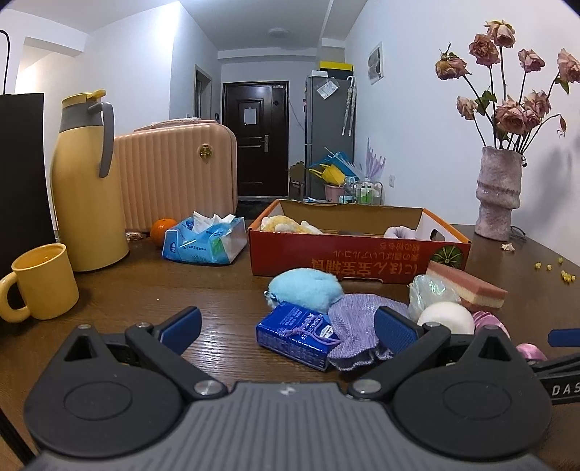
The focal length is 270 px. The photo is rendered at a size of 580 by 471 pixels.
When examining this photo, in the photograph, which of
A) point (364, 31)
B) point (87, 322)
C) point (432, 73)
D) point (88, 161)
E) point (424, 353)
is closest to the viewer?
point (424, 353)

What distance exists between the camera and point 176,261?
431 mm

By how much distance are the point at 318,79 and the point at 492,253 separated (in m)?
2.83

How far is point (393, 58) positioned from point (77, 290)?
85.53 inches

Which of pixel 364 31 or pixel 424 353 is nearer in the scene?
pixel 424 353

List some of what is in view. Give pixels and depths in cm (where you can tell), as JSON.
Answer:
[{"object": "red cardboard box", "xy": [359, 253], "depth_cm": 35.4}, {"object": "yellow mug", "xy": [41, 282]}, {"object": "peach suitcase", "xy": [178, 178], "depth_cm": 50.5}, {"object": "blue tissue bag", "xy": [202, 242], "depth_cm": 41.7}, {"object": "yellow thermos", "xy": [86, 188], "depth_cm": 33.7}]

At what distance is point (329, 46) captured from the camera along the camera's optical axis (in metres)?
3.00

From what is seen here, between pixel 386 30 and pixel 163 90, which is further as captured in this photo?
pixel 163 90

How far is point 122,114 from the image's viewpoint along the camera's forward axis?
88.16 inches

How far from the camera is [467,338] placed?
83 mm

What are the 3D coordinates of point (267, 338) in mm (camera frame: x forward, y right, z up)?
(237, -19, -88)

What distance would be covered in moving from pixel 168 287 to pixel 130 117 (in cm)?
277.5

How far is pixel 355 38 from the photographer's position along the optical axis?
240.4cm

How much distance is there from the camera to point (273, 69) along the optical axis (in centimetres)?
398.1

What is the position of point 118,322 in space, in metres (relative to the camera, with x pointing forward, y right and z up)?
(0.263, -0.200, -0.094)

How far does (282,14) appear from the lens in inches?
96.92

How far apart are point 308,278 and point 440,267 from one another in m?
0.17

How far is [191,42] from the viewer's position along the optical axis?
249.5cm
